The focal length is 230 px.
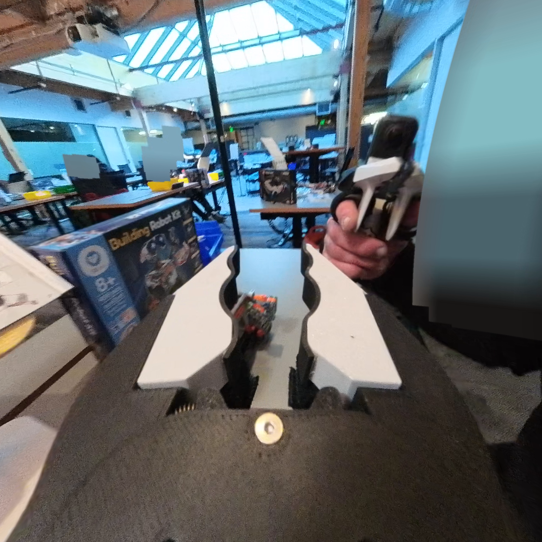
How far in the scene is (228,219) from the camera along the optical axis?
158.16 inches

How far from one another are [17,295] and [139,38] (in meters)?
7.064

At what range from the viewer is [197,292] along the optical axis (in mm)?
94

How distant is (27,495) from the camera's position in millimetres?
249

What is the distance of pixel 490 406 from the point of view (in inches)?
39.03

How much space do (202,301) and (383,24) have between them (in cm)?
712.4

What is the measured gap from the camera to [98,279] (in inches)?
13.43

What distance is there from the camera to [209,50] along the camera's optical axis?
50.60 inches

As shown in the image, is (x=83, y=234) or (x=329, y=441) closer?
(x=329, y=441)

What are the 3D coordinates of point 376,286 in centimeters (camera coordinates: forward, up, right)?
(37.7, -2.6, 17.4)

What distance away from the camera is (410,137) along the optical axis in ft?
0.856

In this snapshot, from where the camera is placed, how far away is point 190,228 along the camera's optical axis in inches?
22.57

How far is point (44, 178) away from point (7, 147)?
1022mm

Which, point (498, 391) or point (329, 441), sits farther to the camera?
point (498, 391)

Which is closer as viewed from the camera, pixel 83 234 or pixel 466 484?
pixel 466 484

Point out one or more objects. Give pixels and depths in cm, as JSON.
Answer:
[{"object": "grey tabletop", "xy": [270, 270], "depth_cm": 67.0}, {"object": "blue robot-kit box", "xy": [126, 264], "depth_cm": 38.8}, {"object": "small multicoloured brick model", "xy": [255, 314], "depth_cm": 39.3}, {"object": "tilted white printed sheet", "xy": [23, 284], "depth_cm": 27.5}, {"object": "thin black pole", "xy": [217, 117], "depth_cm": 142.5}]

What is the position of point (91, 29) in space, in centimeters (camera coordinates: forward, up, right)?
(299.5, 318.1, -236.7)
